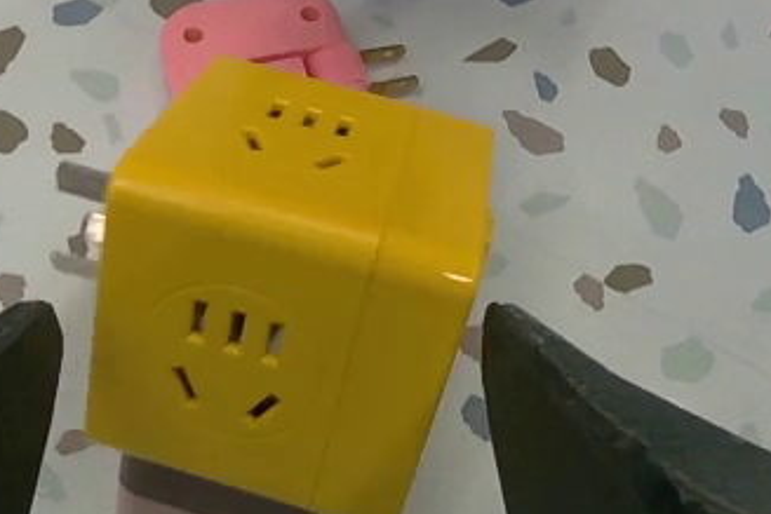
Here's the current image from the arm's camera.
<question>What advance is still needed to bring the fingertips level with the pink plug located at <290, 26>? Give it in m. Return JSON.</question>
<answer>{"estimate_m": 0.135}</answer>
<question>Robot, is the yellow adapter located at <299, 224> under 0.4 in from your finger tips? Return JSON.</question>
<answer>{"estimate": false}</answer>
